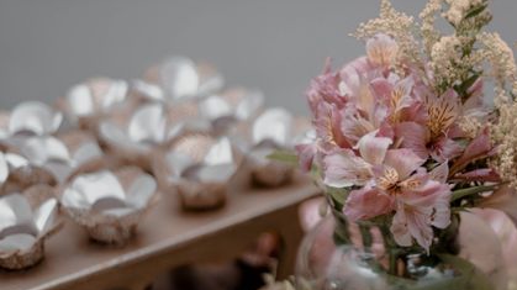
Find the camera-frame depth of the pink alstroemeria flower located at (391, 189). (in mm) ~671mm
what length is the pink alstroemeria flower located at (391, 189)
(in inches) ~2.4in
